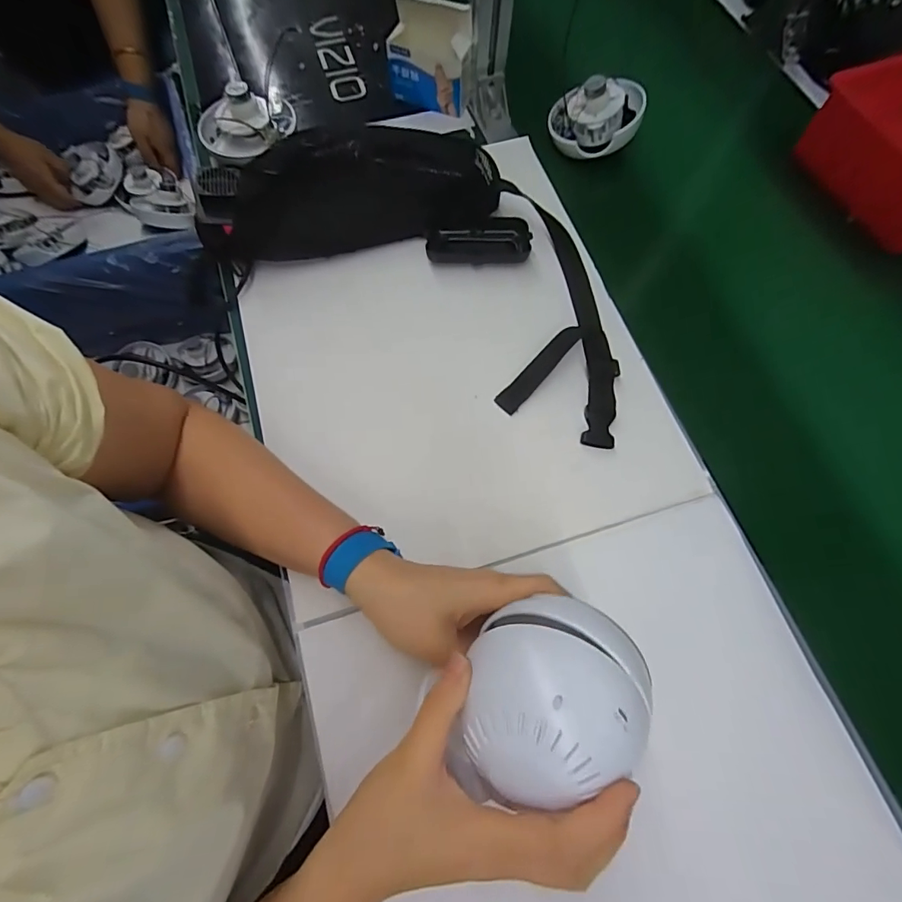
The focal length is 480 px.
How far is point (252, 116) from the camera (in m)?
0.532
